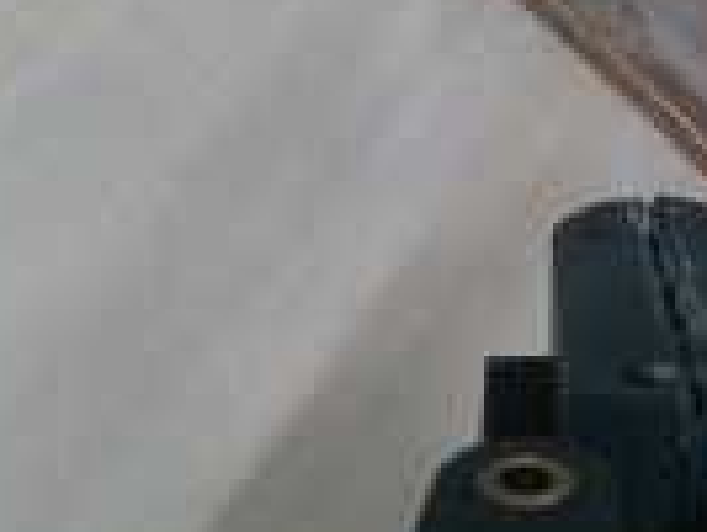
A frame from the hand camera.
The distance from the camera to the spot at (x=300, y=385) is 13.0cm.
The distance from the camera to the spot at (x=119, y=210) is 13.7cm.
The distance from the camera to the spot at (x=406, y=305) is 13.4cm.
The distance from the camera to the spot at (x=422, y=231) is 13.7cm.
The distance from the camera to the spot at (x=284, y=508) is 12.5cm.
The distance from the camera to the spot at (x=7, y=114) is 14.1cm.
